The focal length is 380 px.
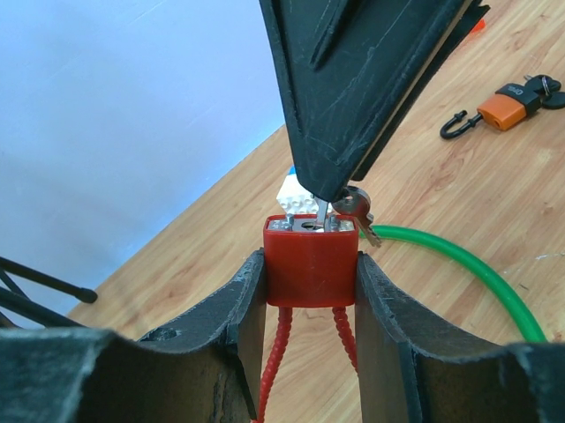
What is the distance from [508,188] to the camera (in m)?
0.308

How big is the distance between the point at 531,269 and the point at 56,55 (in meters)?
0.562

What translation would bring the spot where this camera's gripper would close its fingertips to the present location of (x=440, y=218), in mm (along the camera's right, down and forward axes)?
(127, -12, 177)

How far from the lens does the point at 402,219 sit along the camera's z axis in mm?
349

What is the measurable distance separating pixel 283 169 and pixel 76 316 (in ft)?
1.135

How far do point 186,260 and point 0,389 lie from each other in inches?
18.66

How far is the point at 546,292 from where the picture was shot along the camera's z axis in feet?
0.767

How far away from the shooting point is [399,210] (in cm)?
35.9

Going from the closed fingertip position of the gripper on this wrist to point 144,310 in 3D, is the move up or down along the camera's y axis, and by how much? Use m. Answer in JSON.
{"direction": "down", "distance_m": 0.099}

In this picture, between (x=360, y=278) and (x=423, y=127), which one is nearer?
(x=360, y=278)

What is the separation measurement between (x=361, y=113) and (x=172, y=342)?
69 mm

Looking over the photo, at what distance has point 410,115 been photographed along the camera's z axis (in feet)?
1.524

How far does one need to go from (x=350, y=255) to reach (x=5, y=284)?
0.435 metres

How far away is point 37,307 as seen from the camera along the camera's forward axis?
1.086 ft

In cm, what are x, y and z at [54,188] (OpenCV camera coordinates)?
(-30.2, -3.1, 53.6)

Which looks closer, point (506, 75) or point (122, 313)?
point (506, 75)

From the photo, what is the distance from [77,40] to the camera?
1.633 ft

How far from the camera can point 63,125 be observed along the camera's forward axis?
1.702ft

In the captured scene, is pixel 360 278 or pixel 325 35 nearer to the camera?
pixel 325 35

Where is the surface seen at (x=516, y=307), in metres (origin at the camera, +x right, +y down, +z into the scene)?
(0.149, 0.061, 0.228)

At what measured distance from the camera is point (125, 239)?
1.959 ft

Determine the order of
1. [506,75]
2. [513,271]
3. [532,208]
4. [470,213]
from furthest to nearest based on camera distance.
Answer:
[506,75] → [470,213] → [532,208] → [513,271]

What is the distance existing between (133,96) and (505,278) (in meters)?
0.506

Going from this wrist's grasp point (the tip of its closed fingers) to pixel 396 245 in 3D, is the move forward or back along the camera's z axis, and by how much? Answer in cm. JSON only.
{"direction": "forward", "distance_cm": 18.1}

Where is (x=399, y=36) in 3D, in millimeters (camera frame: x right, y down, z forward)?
(28, -42, 89)

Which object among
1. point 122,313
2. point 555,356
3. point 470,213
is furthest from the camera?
point 122,313

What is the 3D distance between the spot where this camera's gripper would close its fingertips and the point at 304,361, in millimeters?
180
